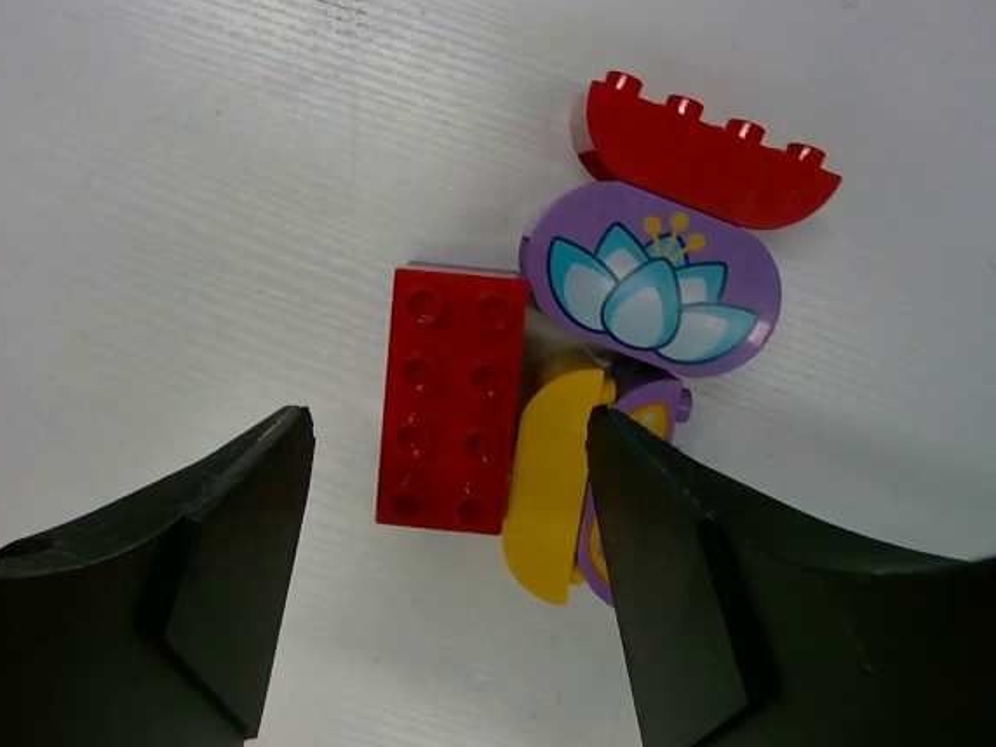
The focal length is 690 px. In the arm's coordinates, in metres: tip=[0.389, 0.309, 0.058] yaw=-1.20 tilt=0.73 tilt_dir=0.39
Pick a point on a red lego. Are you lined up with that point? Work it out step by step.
Red lego: pixel (458, 319)
Spot straight below the gripper: (449, 407)
Error right in the image ≈ 0.003 m
Error up in the image ≈ 0.021 m
Image right, in the arm's axes = (cos(yaw), sin(yaw)) = (cos(-1.20), sin(-1.20)) = (0.362, -0.932)
Image up, in the arm's axes = (-sin(yaw), cos(yaw)) = (0.932, 0.362)
Move = error right * image right + error up * image up = 0.003 * (0.362, -0.932) + 0.021 * (0.932, 0.362) = (0.021, 0.005) m
Target = tip + move = (0.389, 0.309) + (0.021, 0.005) = (0.410, 0.314) m
Length of the move = sqrt(0.021^2 + 0.005^2) = 0.022 m
Lined up (within 0.02 m)? 0.022 >= 0.02, so no
